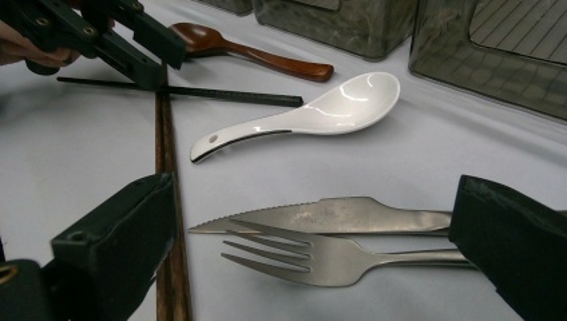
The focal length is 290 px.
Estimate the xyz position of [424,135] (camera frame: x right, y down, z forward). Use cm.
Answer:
(8.2, -1.4, 16.7)

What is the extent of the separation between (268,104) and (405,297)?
5.79 inches

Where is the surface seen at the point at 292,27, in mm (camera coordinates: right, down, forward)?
(8, -120, 262)

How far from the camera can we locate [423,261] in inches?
4.77

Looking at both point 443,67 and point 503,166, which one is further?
point 443,67

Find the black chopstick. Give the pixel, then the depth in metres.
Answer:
[234,95], 0.219 metres

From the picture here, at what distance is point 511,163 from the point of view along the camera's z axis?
0.476ft

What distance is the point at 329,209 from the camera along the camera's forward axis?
14.7 centimetres

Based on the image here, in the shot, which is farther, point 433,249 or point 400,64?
point 400,64

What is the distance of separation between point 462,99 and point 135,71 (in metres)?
0.21

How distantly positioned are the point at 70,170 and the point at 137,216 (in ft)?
0.60

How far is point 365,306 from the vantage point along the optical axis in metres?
0.12

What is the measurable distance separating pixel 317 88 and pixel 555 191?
0.471 feet

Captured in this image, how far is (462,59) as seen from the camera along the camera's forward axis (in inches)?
6.76

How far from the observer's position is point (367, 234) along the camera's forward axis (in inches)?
5.31

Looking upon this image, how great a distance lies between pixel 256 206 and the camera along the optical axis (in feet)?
0.52

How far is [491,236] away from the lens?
0.07m
